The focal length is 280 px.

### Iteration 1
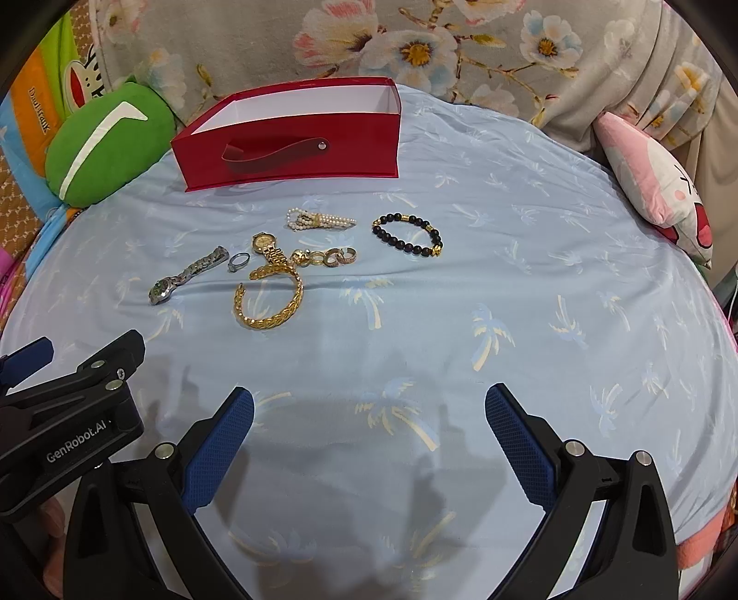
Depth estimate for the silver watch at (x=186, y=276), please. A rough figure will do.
0.23m


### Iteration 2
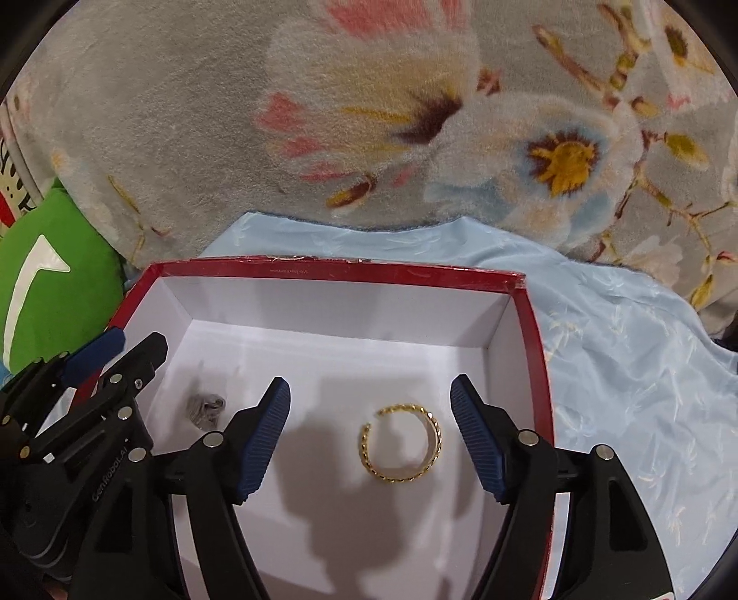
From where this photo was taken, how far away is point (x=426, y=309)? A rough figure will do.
0.21m

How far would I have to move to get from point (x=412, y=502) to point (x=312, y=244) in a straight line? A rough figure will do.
0.24m

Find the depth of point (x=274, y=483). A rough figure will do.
0.18m


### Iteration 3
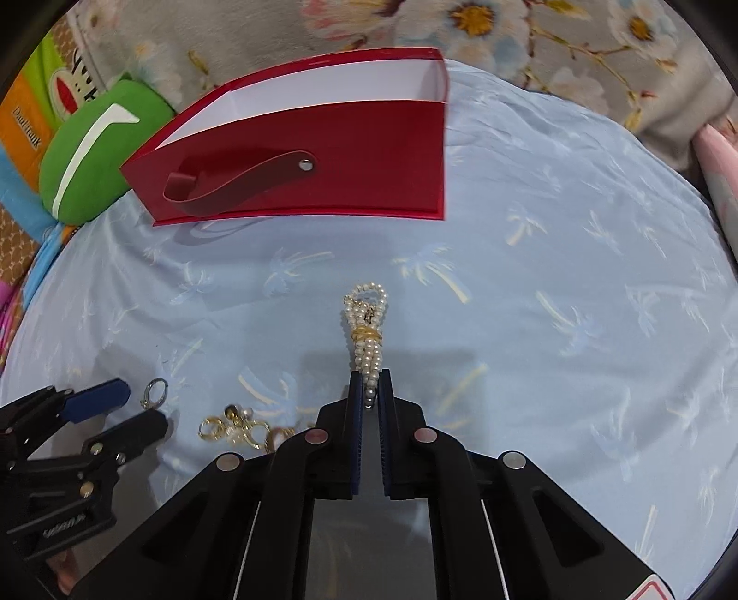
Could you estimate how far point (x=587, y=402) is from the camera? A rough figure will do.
0.12m

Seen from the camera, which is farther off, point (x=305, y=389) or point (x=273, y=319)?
point (x=273, y=319)

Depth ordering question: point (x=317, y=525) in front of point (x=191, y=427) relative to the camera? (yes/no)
yes


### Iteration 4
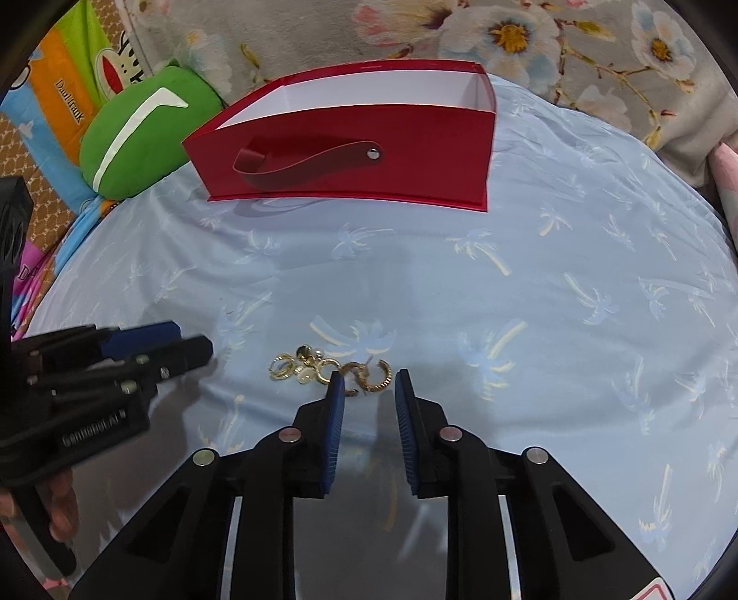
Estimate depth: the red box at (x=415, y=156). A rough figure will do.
0.20m

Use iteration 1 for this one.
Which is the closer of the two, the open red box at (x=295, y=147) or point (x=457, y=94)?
the open red box at (x=295, y=147)

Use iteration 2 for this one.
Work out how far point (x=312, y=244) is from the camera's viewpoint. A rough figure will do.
0.26m

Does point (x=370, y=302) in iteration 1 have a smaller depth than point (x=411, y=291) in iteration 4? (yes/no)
no

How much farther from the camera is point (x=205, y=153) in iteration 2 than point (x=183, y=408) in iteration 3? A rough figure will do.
0.08m

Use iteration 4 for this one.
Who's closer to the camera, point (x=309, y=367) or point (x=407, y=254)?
point (x=309, y=367)

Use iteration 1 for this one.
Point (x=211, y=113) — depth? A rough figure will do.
0.36m

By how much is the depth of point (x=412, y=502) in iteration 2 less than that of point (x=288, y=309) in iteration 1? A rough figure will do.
0.05m

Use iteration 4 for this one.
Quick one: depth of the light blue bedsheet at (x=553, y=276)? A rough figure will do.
0.18m

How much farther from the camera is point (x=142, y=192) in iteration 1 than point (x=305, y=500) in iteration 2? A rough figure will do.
0.20m

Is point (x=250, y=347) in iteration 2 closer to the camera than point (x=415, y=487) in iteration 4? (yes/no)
no

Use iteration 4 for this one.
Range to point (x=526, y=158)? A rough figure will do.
0.28m

